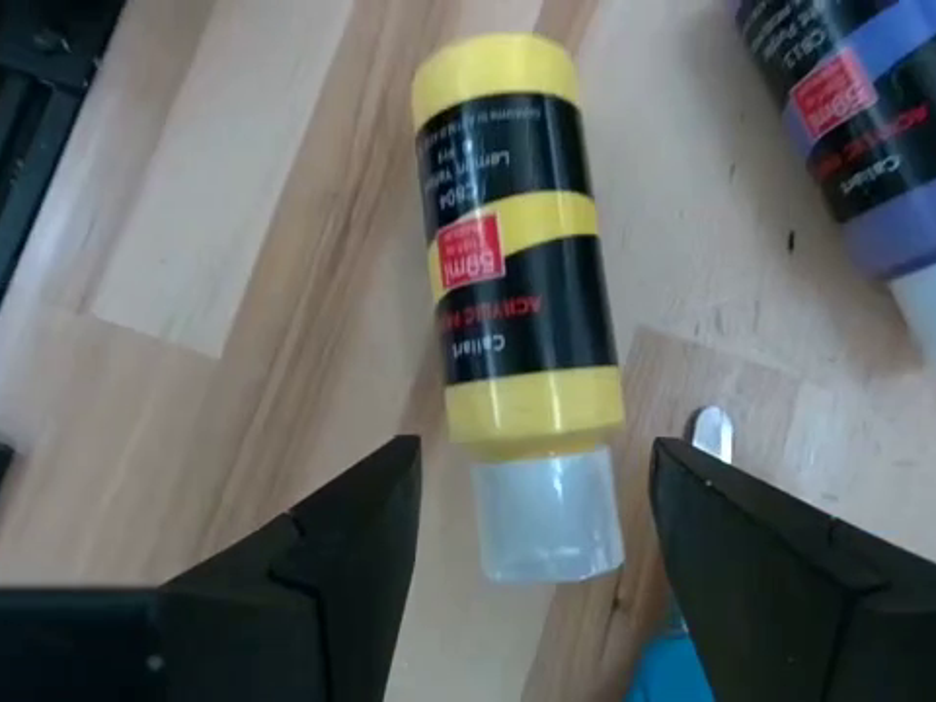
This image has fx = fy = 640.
Calling sorted(objects, key=lambda o: o.y) on pixel coordinates with y pointing down, which is first, the blue paint bottle near (909, 145) or the yellow paint bottle near (507, 273)?
Answer: the blue paint bottle
If a spotlight sweeping sideways lit the blue paint bottle near (909, 145) first and then the yellow paint bottle near (507, 273), which way was it moving, right or left?
Answer: left
If someone looked at this image through the back of the sheet, on which side of the blue paint bottle near (909, 145) would they see the yellow paint bottle near (507, 273), left or right?
Answer: right
In OpenGL-style texture coordinates with v = 0 at the bottom of the image, which has the smaller v, the blue paint bottle near (909, 145) or the yellow paint bottle near (507, 273)?
Answer: the yellow paint bottle
